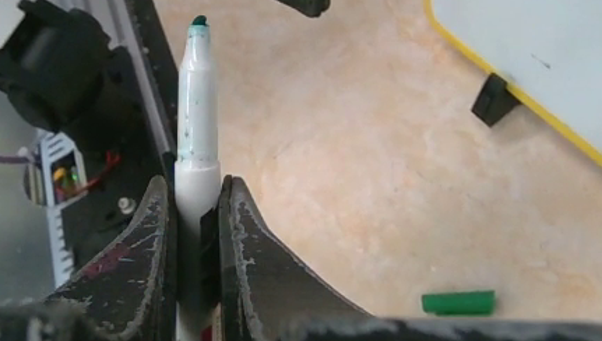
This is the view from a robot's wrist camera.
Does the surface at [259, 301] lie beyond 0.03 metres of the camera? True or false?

true

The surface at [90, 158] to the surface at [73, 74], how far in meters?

~0.111 metres

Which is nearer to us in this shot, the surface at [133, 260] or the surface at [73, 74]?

the surface at [133, 260]

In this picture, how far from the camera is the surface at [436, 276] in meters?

~0.401 metres

